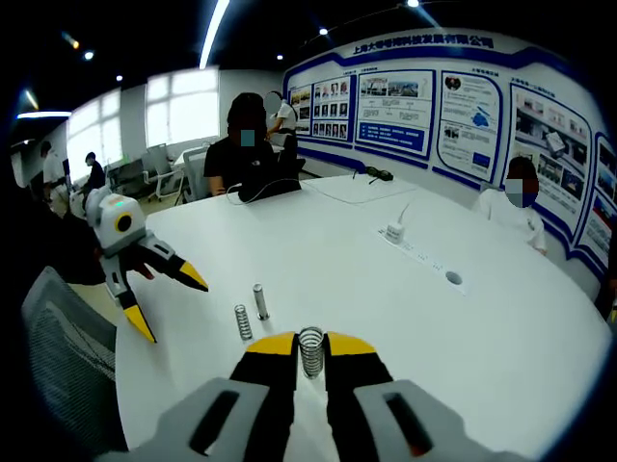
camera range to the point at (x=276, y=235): 17.8 inches
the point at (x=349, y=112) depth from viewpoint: 101.0 inches
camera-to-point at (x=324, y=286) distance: 12.6 inches
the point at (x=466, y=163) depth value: 57.6 inches
